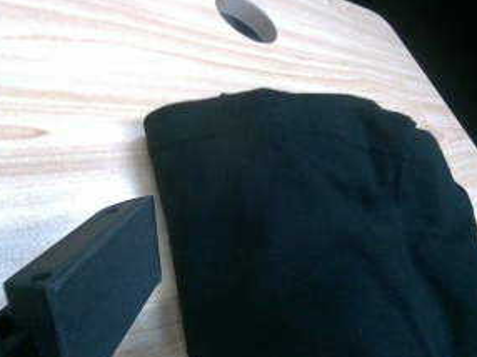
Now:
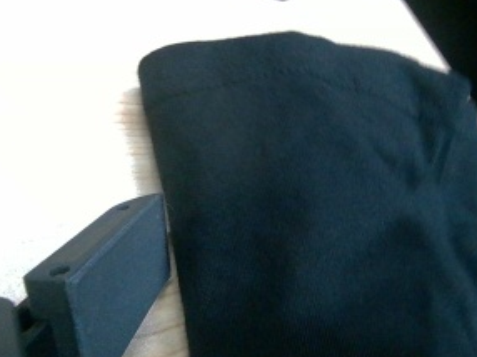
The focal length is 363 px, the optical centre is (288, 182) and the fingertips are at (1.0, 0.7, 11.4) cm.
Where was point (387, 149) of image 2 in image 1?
[341, 178]
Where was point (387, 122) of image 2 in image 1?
[341, 156]
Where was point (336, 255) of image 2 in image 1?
[290, 265]
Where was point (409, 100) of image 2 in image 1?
[361, 137]
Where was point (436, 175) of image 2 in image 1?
[392, 195]
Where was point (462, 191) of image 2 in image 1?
[420, 206]
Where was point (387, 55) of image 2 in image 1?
[342, 102]
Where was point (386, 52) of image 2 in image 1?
[340, 98]
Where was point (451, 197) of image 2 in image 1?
[409, 212]
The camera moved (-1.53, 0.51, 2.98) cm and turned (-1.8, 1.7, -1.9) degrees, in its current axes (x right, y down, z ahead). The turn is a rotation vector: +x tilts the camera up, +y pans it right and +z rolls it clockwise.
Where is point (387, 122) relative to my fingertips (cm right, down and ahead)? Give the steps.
In image 1: (341, 156)
Lens distortion: small
Without the rotation = (341, 156) rotated by (1.8, -1.7, 1.9) degrees = (331, 146)
Shift in x = 331 - 387 = -56 px
Pixels from centre = 331 - 288 = 43 px
Depth = (focal length * move right - pixels from centre * move ahead) / shift = (363 * (-1.53) - 43 * 2.98) / (-56) = (-555.39 - 128.14) / (-56) = -683.53 / (-56) = 12.2 cm
Right of the camera = (x - centre x) * depth / focal length = (387 - 288) * 12.2 / 363 = 3.3 cm
Down from the camera = (y - centre y) * depth / focal length = (122 - 182) * 12.2 / 363 = -2.0 cm
Offset = (right, down, depth) - fingertips = (3.3, -2.0, 12.2) - (1.0, 0.7, 11.4) = (2.3, -2.7, 0.8) cm
Between the fingers? no
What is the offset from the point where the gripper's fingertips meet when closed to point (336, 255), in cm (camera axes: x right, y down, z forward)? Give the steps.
In image 1: (290, 265)
Lens distortion: small
Without the rotation = (290, 265) rotated by (1.8, -1.7, 1.9) degrees = (277, 253)
Shift in x = 277 - 336 = -59 px
Pixels from centre = 277 - 288 = -11 px
Depth = (focal length * move right - pixels from centre * move ahead) / shift = (363 * (-1.53) - (-11) * 2.98) / (-59) = (-555.39 - (-32.78)) / (-59) = -522.61 / (-59) = 8.9 cm
Right of the camera = (x - centre x) * depth / focal length = (336 - 288) * 8.9 / 363 = 1.2 cm
Down from the camera = (y - centre y) * depth / focal length = (255 - 182) * 8.9 / 363 = 1.8 cm
Offset = (right, down, depth) - fingertips = (1.2, 1.8, 8.9) - (1.0, 0.7, 11.4) = (0.2, 1.1, -2.5) cm
Between the fingers? maybe
